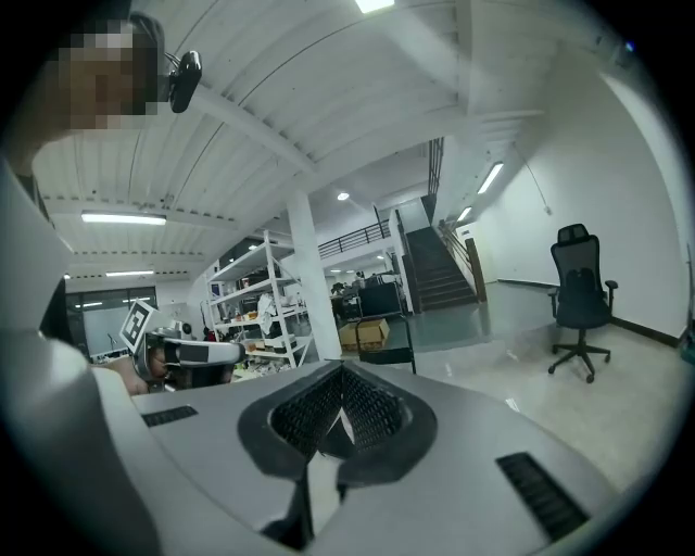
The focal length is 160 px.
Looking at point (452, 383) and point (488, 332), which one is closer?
point (452, 383)

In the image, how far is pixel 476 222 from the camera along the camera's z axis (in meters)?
4.348

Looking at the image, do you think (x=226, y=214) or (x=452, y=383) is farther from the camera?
(x=226, y=214)

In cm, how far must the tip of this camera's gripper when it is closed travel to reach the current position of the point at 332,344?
213.9

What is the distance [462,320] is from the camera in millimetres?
2167

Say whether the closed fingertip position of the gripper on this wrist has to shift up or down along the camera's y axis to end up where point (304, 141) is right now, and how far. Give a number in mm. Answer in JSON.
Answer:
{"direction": "up", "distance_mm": 1697}

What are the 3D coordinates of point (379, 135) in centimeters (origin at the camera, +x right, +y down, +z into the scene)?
(44.6, -177.8, 156.8)

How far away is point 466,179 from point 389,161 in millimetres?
4195

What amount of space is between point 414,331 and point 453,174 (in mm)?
2955

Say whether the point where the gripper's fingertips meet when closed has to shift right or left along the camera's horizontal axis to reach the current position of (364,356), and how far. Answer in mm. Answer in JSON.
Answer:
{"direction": "right", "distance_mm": 219}

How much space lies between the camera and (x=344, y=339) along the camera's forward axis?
2.286 m

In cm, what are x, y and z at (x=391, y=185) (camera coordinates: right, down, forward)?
(224.6, -446.2, 673.7)

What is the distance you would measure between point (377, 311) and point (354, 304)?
3.177 ft

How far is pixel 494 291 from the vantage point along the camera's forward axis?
3104 millimetres

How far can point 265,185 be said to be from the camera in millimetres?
2122

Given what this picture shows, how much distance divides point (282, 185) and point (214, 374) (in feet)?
8.856

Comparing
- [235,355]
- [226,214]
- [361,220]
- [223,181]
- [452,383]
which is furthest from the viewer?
[361,220]

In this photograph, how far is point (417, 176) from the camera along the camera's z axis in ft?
20.299

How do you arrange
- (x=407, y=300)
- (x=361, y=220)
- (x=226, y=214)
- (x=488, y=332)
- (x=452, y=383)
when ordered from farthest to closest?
(x=361, y=220) → (x=407, y=300) → (x=226, y=214) → (x=488, y=332) → (x=452, y=383)

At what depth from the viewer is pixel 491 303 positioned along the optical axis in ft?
7.978

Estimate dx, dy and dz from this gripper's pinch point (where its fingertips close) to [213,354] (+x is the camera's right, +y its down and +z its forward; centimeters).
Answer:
(-15.1, 3.6, 5.4)

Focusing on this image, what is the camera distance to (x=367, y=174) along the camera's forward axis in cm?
618.5

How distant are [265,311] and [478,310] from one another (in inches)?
129.96

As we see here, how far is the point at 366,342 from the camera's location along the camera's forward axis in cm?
213.8

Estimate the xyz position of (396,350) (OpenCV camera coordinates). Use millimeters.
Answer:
(485, 610, 1365)

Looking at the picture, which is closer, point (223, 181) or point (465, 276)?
point (223, 181)

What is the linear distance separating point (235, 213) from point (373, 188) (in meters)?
6.454
